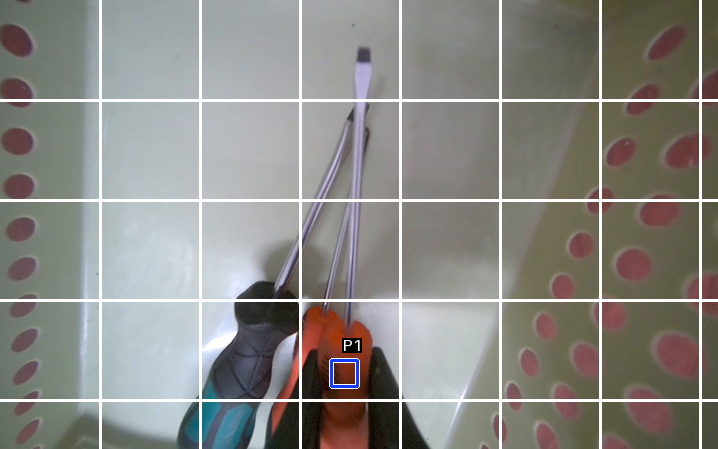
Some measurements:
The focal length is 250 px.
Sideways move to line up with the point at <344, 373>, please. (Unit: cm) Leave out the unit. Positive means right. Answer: -0.2
